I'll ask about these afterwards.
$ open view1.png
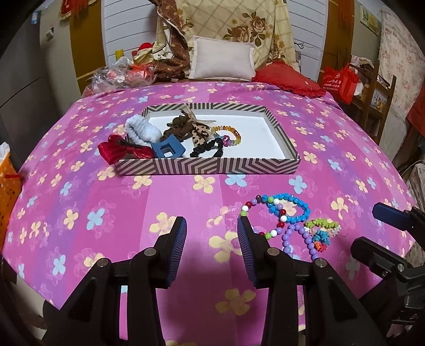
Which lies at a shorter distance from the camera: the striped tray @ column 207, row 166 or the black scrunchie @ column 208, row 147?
striped tray
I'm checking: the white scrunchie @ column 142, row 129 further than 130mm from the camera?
Yes
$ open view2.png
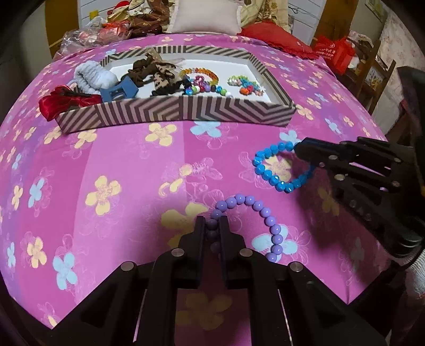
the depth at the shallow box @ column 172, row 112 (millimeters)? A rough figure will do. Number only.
170
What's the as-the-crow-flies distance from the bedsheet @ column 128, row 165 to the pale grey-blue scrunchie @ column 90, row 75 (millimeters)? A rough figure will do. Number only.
175
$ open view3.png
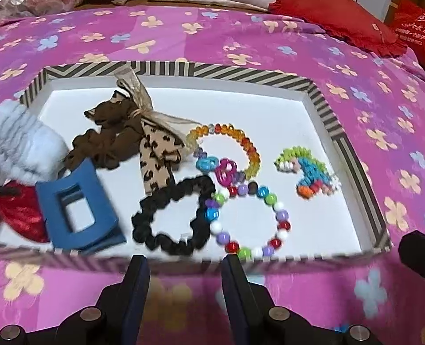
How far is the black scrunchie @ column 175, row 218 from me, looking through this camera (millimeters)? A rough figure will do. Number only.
203
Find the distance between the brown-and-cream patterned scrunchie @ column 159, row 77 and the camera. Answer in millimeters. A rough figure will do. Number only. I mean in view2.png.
210
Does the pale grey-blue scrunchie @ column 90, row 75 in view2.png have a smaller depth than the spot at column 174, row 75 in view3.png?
Yes
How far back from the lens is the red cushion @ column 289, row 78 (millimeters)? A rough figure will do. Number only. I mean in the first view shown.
678
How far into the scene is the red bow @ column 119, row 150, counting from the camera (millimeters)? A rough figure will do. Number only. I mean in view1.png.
245
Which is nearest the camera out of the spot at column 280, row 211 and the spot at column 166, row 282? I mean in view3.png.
spot at column 166, row 282
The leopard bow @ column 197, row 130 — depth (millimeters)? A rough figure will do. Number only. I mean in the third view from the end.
316
